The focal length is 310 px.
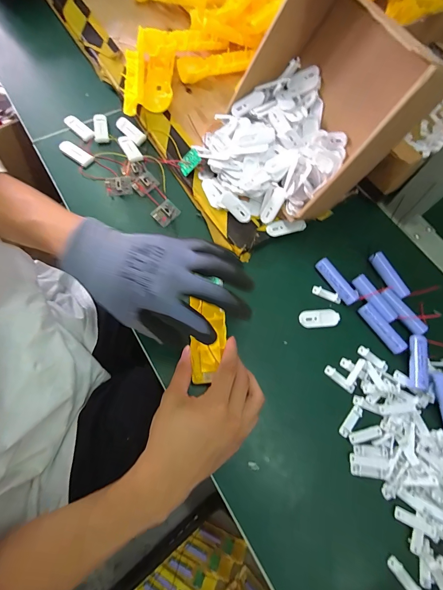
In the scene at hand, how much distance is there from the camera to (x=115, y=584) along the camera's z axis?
0.83 m

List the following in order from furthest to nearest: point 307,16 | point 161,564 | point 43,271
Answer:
1. point 161,564
2. point 43,271
3. point 307,16

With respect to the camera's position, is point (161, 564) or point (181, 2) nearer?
point (181, 2)

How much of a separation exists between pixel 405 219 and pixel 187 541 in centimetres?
96.8

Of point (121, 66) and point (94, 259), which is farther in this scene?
point (121, 66)

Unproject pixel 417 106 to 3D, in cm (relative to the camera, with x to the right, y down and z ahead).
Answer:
(18.7, -18.2, 29.8)

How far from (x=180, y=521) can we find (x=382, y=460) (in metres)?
0.77

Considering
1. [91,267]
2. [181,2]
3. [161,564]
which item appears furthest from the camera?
[161,564]

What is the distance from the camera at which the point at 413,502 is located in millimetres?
329

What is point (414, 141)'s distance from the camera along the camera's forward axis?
49.4 cm

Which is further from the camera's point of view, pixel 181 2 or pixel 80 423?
pixel 181 2

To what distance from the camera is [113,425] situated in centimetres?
40.7

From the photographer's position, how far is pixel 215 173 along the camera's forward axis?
17.21 inches

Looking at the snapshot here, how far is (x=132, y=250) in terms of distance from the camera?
27.9 centimetres

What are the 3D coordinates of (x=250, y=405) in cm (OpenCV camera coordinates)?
(2.9, 11.3, 32.9)

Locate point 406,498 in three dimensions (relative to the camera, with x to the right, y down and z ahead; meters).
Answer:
(0.183, 0.201, 0.330)

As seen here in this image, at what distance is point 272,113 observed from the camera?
416 millimetres

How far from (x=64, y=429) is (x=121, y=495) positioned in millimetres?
145

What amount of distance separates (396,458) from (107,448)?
32.4 centimetres

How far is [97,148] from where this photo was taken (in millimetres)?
466

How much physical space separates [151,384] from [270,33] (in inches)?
19.75

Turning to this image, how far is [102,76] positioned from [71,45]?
120 mm

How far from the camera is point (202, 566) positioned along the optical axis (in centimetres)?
85.5
